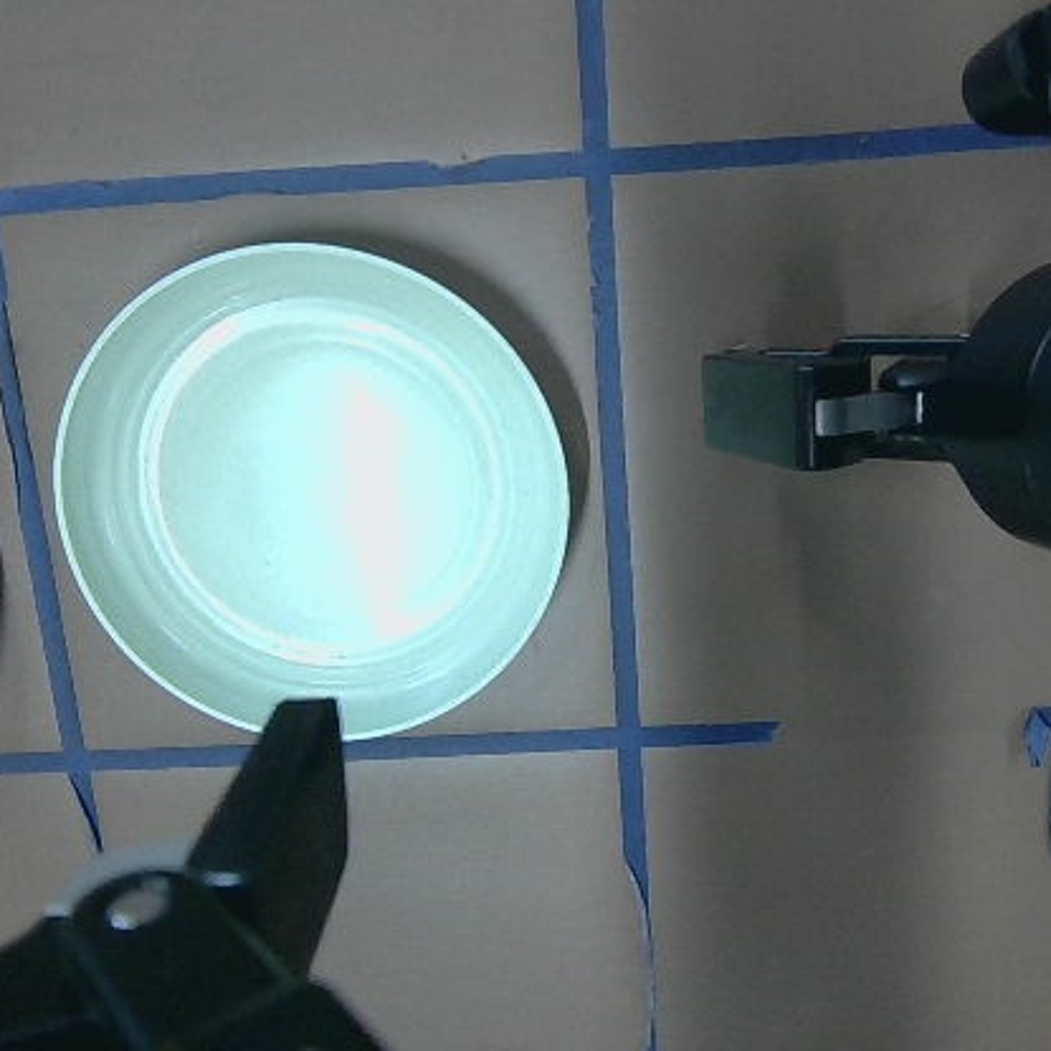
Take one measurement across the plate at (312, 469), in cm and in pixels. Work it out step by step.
Real span ~ 19.7 cm
Opposite edges: (54, 463), (568, 514)
Apparent span = sqrt((568 - 54)**2 + (514 - 463)**2) = 517 px
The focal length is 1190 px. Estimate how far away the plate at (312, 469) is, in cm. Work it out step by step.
Depth = focal length * real span / apparent span = 1190 * 19.7 / 517 = 45.3 cm
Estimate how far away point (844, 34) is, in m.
0.428
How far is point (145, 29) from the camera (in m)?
0.434
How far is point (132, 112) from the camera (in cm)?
44.1
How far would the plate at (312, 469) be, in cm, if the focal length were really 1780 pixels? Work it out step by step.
Depth = focal length * real span / apparent span = 1780 * 19.7 / 517 = 67.8 cm
